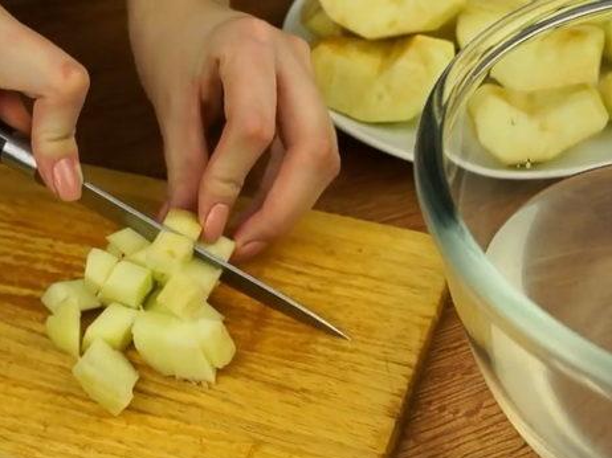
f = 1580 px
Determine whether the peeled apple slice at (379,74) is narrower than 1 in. No.
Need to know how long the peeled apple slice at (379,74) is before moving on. About 2.7 in.
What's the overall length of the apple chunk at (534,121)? About 2.5 in.
